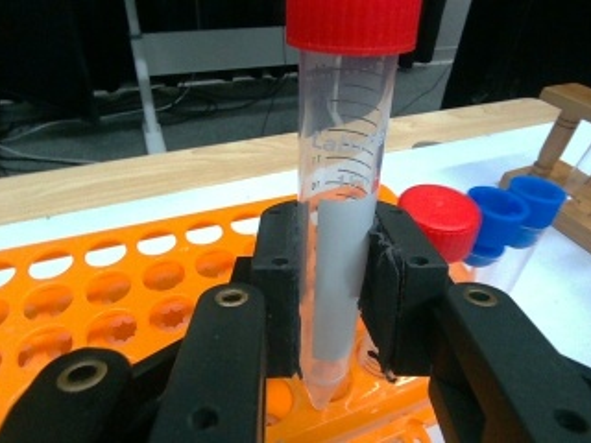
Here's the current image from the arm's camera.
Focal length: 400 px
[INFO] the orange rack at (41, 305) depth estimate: 0.162 metres
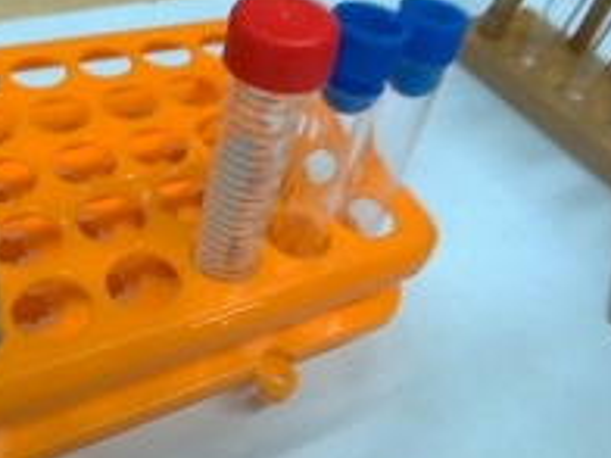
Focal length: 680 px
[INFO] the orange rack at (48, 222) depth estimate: 0.169 metres
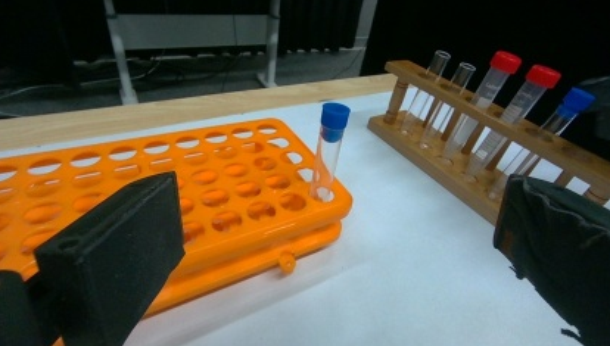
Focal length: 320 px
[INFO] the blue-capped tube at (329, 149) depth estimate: 0.196 metres
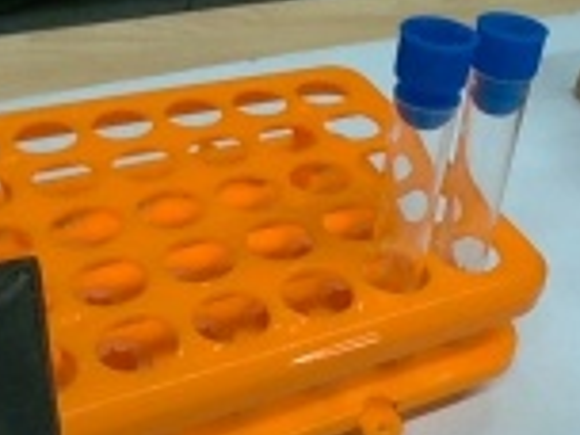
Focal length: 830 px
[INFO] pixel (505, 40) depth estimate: 0.179 metres
